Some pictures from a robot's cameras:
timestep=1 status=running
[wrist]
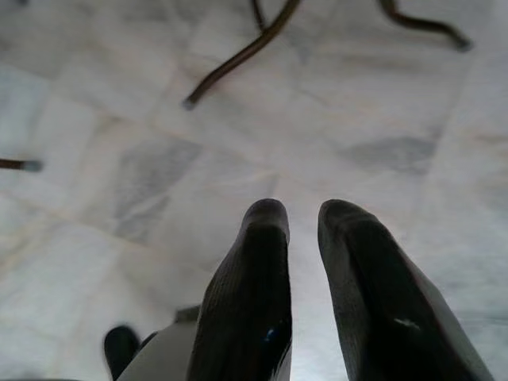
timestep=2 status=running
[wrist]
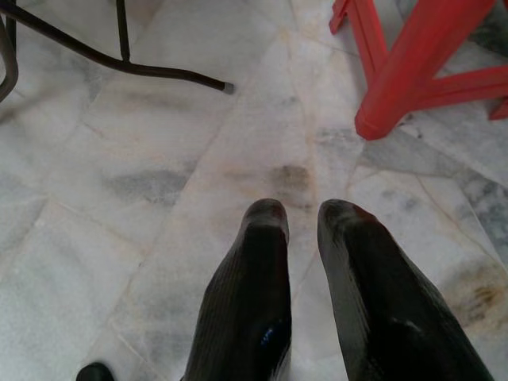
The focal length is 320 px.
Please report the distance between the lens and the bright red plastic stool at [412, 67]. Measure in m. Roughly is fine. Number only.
0.51

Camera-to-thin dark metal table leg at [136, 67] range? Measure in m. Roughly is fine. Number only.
0.66

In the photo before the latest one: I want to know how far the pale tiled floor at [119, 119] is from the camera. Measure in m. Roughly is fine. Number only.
0.78

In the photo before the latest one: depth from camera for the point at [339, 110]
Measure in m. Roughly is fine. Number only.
0.75

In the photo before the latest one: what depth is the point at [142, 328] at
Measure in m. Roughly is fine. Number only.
0.63

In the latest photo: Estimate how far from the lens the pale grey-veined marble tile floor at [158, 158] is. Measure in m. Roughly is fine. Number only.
0.75

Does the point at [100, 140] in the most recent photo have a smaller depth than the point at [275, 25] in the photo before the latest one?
no

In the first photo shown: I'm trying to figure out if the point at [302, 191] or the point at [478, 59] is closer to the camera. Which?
point at [302, 191]

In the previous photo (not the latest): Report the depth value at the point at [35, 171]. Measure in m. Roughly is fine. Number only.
0.77

